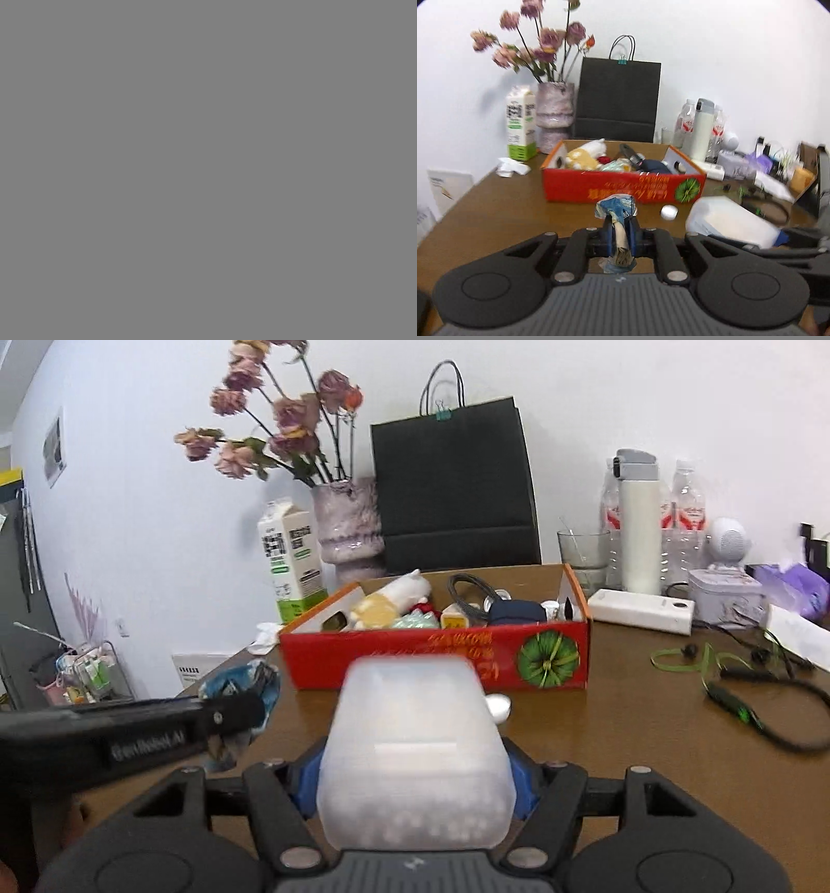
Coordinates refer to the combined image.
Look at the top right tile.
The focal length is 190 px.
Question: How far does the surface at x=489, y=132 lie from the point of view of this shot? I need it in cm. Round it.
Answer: 68 cm.

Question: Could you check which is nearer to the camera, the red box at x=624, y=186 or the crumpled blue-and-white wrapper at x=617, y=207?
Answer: The crumpled blue-and-white wrapper.

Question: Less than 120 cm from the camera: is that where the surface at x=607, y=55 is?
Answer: Yes.

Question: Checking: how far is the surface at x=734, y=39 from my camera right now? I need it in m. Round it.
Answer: 0.56 m.

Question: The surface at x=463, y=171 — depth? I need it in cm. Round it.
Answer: 74 cm.

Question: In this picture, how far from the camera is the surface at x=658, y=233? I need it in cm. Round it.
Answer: 10 cm.

